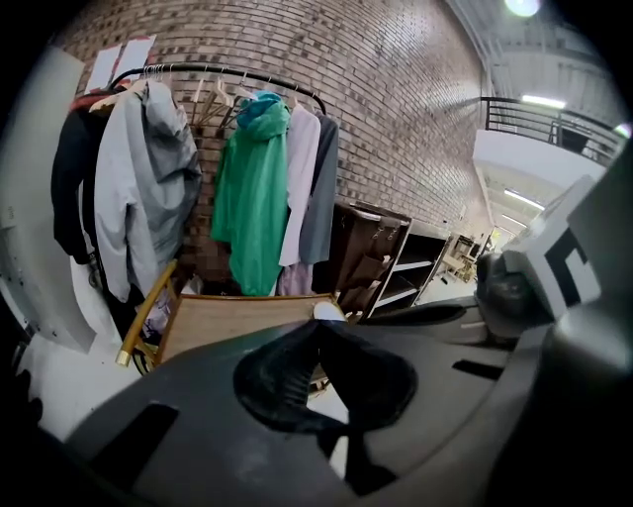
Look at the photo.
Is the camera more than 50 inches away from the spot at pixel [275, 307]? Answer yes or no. no
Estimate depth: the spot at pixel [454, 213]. The estimated depth of the spot at pixel [454, 213] from the camera is 82.1 inches.
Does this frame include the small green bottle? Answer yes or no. no
